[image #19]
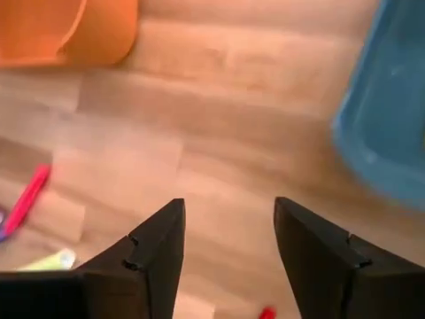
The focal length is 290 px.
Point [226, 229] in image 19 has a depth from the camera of 9.1 inches.
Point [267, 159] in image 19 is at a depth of 8.6 inches.
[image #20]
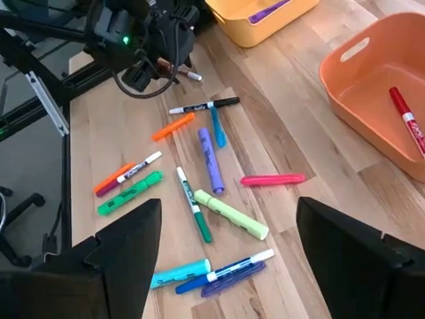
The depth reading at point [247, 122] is 18.6 inches.
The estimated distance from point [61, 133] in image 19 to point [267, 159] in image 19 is 7.9 inches.
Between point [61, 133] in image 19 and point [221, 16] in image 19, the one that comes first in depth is point [221, 16] in image 19.
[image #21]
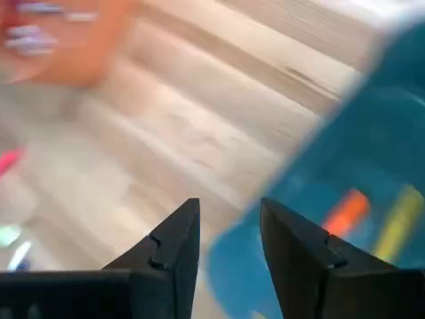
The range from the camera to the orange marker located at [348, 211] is 8.8 inches.
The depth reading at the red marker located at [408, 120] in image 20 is 14.6 inches.
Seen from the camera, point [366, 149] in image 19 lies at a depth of 7.7 inches.
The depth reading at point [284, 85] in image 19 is 8.5 inches.
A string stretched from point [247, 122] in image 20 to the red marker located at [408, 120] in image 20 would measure 8.6 inches.
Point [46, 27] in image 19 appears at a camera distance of 11.1 inches.
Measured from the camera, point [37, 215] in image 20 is 71.4 inches away.
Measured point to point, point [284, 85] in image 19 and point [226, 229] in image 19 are 4.7 inches apart.
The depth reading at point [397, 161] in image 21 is 8.5 inches.
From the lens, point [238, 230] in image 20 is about 15.3 inches away.
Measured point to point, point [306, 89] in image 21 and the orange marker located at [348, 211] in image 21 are 4.0 inches apart.
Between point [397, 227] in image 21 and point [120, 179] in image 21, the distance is 9.4 inches.
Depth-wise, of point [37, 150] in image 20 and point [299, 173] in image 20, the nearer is point [299, 173] in image 20.
